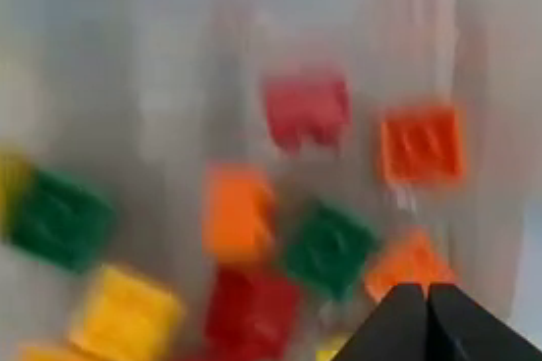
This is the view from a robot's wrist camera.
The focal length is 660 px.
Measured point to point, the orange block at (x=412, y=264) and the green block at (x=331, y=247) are 34 mm apart.
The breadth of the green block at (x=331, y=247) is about 29 mm.
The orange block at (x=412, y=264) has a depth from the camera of 265 mm.
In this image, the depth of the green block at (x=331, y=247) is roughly 258 mm.
